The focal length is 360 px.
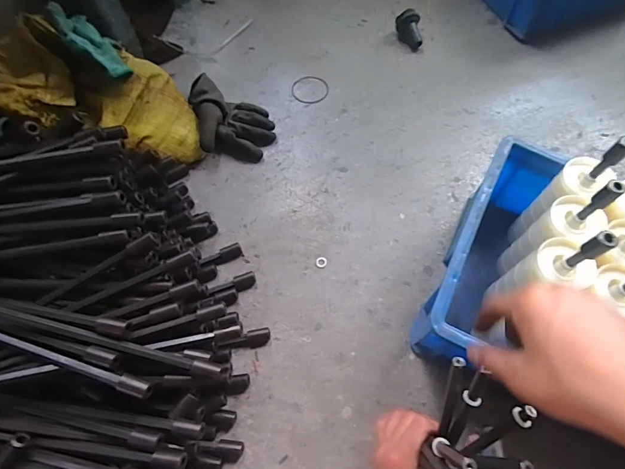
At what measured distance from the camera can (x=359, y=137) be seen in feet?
2.178

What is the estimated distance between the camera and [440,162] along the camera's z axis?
63.6 centimetres

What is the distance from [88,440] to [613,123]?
0.962 m

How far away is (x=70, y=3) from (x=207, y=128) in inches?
10.53

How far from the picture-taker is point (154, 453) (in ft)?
1.267

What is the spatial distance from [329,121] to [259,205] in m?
0.218

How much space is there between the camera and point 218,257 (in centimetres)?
56.8

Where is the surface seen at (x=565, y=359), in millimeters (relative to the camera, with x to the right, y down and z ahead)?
(148, 74, 200)

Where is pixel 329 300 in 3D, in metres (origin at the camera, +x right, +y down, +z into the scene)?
(0.028, 0.098, 0.540)

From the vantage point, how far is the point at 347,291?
1.781 feet

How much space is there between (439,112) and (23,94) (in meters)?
0.672

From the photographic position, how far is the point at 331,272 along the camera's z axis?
21.97 inches

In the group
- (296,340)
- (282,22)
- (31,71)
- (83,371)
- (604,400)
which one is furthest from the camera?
(282,22)

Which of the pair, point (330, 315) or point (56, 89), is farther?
point (56, 89)

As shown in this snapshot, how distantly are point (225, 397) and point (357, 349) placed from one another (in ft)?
0.593

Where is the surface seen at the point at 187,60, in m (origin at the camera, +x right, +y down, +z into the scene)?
(-0.247, -0.349, 0.761)

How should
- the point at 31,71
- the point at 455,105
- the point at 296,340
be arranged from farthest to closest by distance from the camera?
1. the point at 455,105
2. the point at 31,71
3. the point at 296,340

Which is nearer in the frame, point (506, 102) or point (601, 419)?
point (601, 419)

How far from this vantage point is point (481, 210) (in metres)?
0.424

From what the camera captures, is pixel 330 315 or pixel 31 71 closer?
pixel 330 315

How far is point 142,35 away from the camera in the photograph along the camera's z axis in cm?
74.7

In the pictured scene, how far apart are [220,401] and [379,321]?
0.761ft

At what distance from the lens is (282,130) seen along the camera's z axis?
681 millimetres
